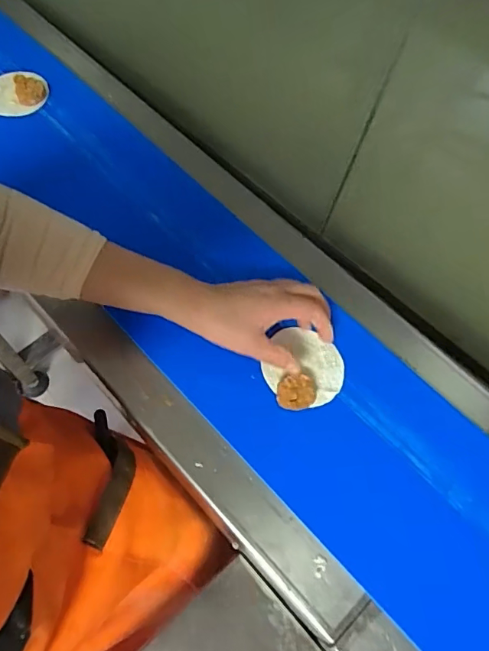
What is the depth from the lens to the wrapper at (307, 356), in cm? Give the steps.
Opposite edges: (260, 369), (344, 369)
Actual size across the view ~ 8.8 cm
Apparent size = 344 - 260 = 84 px
Focal length ~ 470 px
Depth = focal length * actual size / apparent size = 470 * 8.8 / 84 = 49.2 cm
